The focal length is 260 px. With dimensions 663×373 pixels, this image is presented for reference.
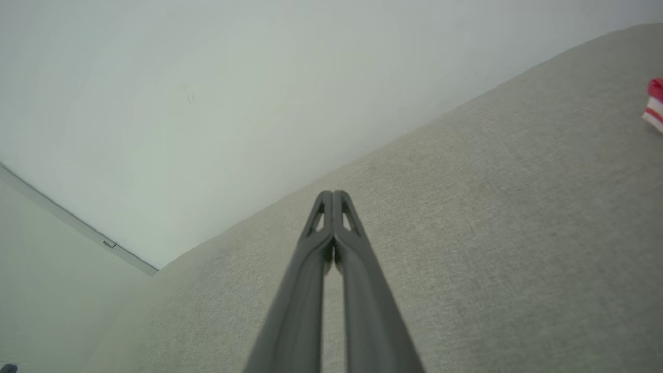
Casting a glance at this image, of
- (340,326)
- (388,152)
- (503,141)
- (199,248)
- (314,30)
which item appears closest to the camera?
(340,326)

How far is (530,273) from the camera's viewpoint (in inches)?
6.26

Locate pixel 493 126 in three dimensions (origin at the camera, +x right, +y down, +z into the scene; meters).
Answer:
(0.187, -0.067, 0.288)

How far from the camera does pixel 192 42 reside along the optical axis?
50.2 centimetres

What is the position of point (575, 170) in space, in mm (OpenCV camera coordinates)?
(190, -11, 190)

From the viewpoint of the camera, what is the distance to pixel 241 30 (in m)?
0.486

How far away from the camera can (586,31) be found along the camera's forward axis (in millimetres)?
444

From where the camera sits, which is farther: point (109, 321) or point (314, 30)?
point (109, 321)

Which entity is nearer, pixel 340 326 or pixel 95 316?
pixel 340 326

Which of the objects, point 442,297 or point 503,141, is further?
point 503,141

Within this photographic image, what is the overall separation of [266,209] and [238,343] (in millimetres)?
276

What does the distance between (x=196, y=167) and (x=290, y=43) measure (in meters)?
0.402

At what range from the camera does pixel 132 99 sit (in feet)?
1.892

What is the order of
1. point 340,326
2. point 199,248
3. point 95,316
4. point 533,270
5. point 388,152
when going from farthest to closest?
1. point 95,316
2. point 199,248
3. point 388,152
4. point 340,326
5. point 533,270

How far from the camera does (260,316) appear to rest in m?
0.269

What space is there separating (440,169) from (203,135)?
0.555m

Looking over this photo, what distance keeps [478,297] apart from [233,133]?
586 mm

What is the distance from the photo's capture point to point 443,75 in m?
0.508

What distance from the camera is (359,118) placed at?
568 millimetres

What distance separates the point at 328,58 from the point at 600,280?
0.503 metres

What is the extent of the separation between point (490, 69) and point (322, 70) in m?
0.334

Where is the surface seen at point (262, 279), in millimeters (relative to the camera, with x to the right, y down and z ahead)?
(-84, 119, 316)

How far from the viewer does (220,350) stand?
0.268 meters
